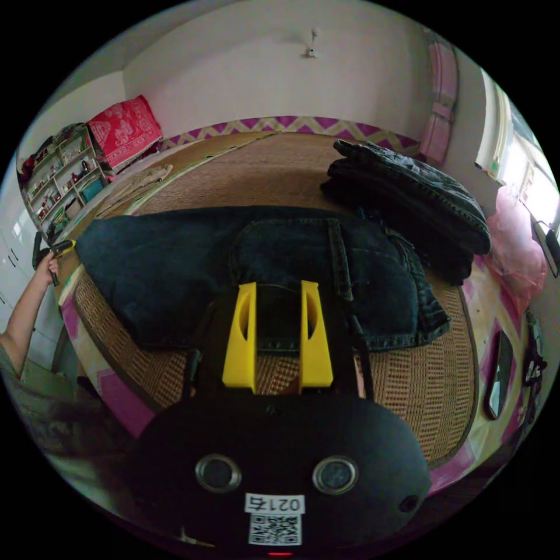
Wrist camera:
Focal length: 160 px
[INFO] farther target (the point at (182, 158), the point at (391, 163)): The point at (182, 158)
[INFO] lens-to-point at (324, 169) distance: 49.2 cm
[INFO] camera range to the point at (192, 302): 20.1 cm
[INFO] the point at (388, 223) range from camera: 27.3 cm
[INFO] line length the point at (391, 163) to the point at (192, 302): 39.8 cm
